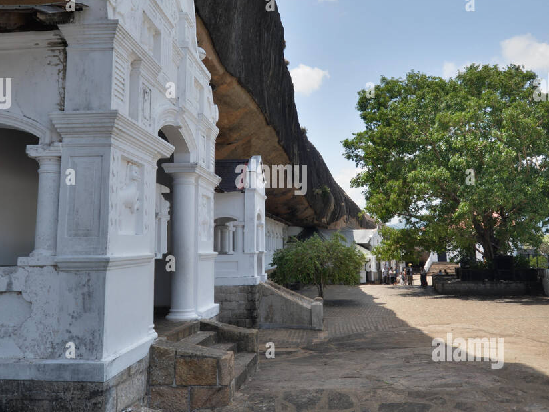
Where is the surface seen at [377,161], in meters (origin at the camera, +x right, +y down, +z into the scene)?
(4.63, -2.02, 20.56)

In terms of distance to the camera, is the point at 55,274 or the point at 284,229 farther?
the point at 284,229

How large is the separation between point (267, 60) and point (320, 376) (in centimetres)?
1013

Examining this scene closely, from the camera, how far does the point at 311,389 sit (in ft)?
18.1

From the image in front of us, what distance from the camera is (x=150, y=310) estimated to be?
5117 millimetres

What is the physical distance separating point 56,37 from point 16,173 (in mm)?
2671

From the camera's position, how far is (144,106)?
16.5 feet

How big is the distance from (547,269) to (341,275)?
8.85 m

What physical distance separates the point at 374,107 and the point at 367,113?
0.58m

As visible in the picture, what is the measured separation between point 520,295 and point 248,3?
14911mm

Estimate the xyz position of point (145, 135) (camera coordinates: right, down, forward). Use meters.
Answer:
(-1.35, -0.74, 4.78)

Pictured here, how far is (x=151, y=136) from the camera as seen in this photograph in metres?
4.89

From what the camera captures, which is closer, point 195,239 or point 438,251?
point 195,239

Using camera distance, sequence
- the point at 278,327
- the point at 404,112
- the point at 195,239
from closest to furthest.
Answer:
the point at 195,239, the point at 278,327, the point at 404,112

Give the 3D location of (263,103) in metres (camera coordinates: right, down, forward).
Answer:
(-0.32, -2.96, 13.22)

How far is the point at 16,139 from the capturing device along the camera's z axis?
6230mm

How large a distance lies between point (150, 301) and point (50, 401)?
141 cm

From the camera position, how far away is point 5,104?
4.40m

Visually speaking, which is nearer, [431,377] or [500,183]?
[431,377]

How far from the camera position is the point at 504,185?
16.5 metres

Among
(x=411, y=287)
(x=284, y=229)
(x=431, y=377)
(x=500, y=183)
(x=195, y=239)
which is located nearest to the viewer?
(x=431, y=377)

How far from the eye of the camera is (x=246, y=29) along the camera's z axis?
11.4 metres

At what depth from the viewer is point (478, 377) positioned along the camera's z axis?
6000mm
